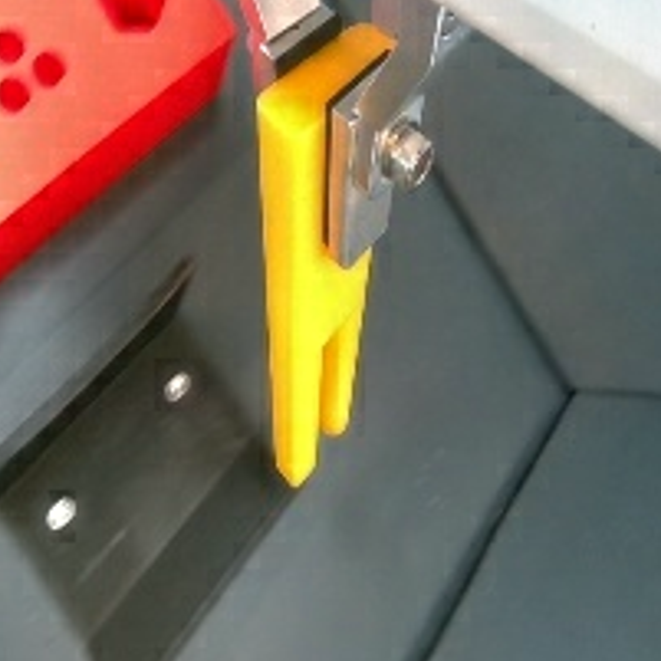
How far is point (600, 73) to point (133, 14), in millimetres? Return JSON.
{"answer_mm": 304}
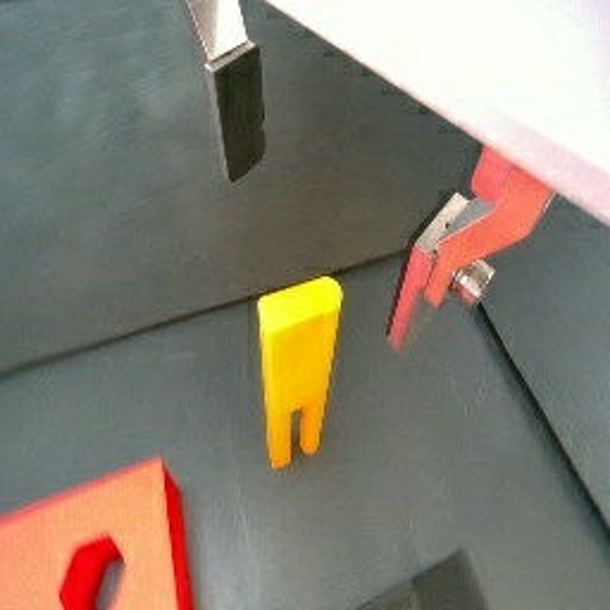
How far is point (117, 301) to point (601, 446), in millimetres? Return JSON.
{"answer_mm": 396}
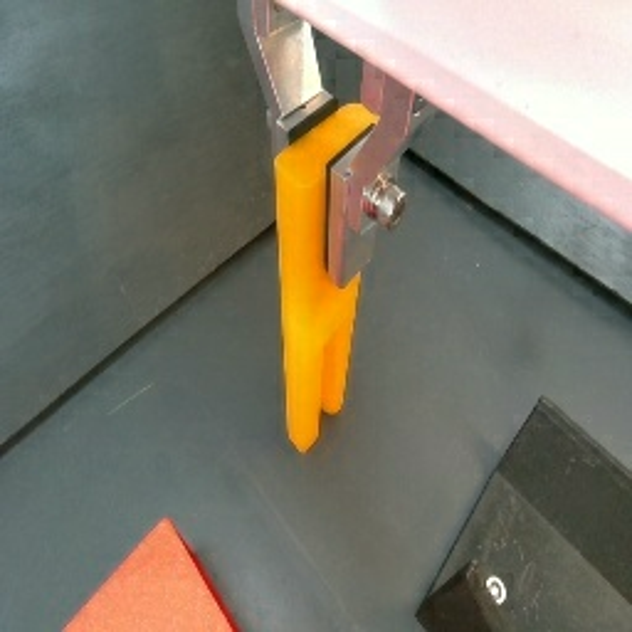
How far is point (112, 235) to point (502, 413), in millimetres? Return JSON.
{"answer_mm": 265}
